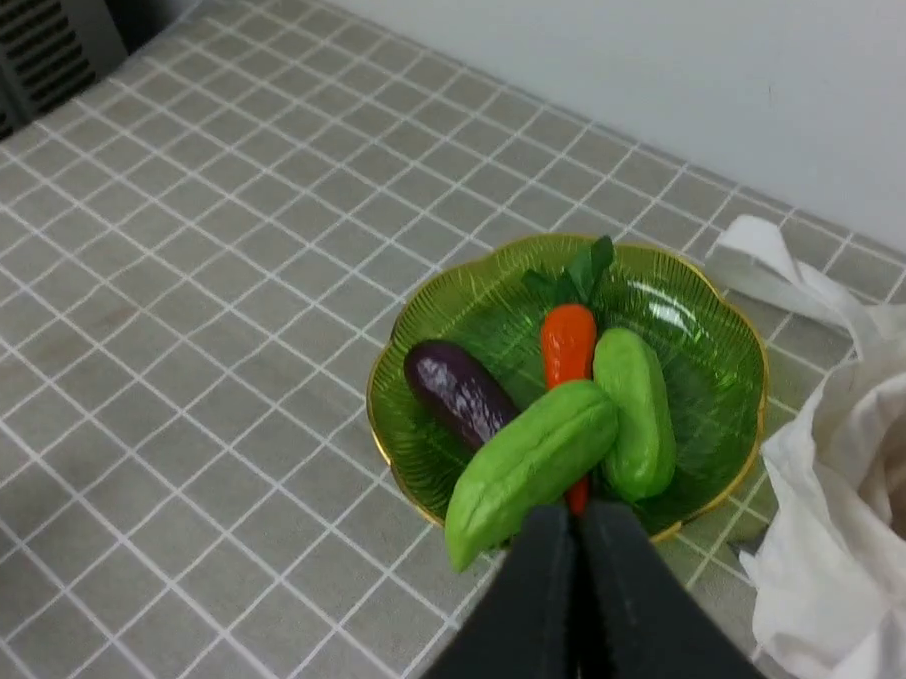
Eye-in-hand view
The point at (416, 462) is 1.6 cm above the counter.
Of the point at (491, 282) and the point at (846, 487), the point at (846, 487) is higher.
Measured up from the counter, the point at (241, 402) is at 0.0 cm.
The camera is 49.0 cm above the counter.
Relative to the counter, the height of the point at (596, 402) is 7.7 cm.
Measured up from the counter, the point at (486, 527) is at 6.7 cm.
